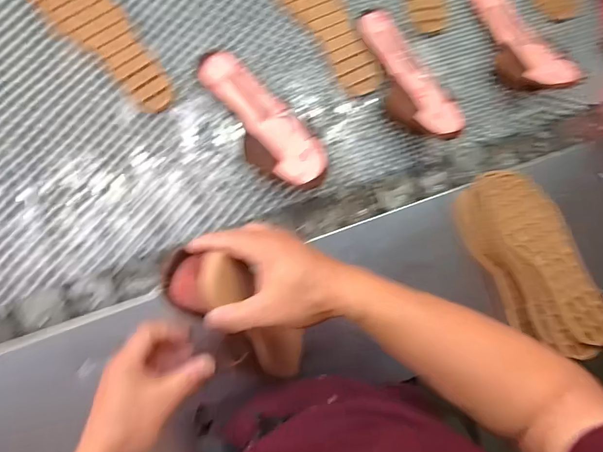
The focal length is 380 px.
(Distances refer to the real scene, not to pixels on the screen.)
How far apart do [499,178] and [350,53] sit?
291 millimetres

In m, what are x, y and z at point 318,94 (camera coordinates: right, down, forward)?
(0.028, -0.206, 0.583)

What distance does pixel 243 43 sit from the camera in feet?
1.84

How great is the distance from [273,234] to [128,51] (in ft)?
1.27

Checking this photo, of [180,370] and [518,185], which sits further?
[518,185]

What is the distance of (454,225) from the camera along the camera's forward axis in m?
0.60

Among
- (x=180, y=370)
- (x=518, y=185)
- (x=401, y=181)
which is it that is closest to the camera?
(x=180, y=370)

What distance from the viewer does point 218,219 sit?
55.2 cm

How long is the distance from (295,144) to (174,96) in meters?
0.20

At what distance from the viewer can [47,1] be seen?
0.52m

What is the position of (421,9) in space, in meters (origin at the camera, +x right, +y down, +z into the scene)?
(0.202, -0.365, 0.618)

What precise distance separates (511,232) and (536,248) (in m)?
0.06

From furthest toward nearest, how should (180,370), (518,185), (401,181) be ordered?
1. (401,181)
2. (518,185)
3. (180,370)

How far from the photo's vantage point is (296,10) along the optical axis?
57.5 cm

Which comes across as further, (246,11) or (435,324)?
(246,11)

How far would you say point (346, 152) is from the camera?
585mm

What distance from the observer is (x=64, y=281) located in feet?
1.71

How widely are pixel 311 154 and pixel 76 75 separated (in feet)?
1.15

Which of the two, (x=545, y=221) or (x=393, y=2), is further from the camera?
(x=393, y=2)

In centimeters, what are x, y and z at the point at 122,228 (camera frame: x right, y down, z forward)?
(-25.2, 0.2, 54.3)

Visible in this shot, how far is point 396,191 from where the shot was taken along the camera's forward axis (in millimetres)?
598

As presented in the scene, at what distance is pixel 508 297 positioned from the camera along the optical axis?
22.60 inches

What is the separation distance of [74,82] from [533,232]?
68.6 cm
